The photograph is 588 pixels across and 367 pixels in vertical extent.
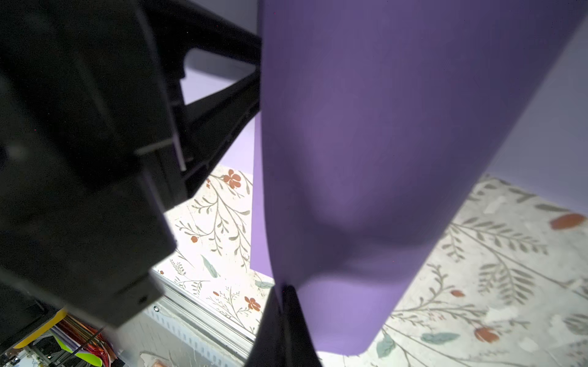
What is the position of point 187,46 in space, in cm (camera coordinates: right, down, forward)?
(-3.3, -4.3, 7.0)

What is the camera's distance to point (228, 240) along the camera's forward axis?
0.629ft

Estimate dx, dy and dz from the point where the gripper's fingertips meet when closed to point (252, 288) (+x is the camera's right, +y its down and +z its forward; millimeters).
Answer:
(-34, 49, 110)

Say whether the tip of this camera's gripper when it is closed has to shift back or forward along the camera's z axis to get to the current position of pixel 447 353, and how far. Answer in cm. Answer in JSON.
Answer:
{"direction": "forward", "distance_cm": 4.9}

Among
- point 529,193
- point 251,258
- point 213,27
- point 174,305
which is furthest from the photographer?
point 174,305

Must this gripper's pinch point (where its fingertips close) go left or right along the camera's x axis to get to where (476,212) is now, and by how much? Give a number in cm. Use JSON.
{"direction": "right", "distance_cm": 9.7}

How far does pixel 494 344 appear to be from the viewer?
128 millimetres

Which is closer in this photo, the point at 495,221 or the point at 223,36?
the point at 223,36

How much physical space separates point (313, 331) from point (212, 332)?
19.5cm

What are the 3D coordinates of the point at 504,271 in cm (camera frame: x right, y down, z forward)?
(11.8, 4.6, 11.0)

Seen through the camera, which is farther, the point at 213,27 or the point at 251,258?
the point at 251,258

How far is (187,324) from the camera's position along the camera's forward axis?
295 mm

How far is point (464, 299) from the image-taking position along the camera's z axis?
12.5 centimetres

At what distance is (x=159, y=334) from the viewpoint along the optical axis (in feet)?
1.171

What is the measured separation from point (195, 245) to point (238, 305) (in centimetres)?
7.8

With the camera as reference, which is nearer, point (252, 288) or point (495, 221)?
point (495, 221)

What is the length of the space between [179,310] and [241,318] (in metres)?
0.116

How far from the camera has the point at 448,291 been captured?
127mm

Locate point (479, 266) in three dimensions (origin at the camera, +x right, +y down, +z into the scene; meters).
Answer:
(0.108, 0.045, 0.114)

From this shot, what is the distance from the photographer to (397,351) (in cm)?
16.1

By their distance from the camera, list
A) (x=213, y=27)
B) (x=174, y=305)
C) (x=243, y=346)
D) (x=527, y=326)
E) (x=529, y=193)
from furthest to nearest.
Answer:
(x=174, y=305), (x=243, y=346), (x=527, y=326), (x=529, y=193), (x=213, y=27)

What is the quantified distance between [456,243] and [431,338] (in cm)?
7.7

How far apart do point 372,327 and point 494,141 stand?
0.458ft

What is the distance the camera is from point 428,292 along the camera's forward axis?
13.2cm

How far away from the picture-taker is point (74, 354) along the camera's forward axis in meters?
0.518

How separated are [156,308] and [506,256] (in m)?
0.407

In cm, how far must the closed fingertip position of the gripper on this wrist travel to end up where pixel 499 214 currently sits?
11.1
